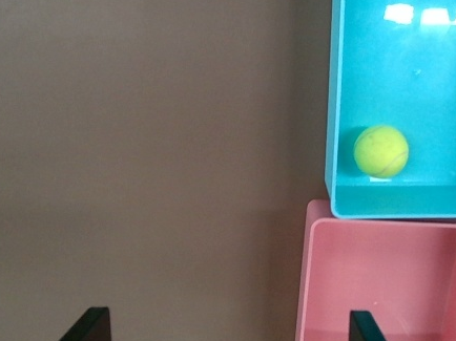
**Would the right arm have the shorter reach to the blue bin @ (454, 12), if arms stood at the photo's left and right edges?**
yes

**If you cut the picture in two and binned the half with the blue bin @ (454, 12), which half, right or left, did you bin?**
right

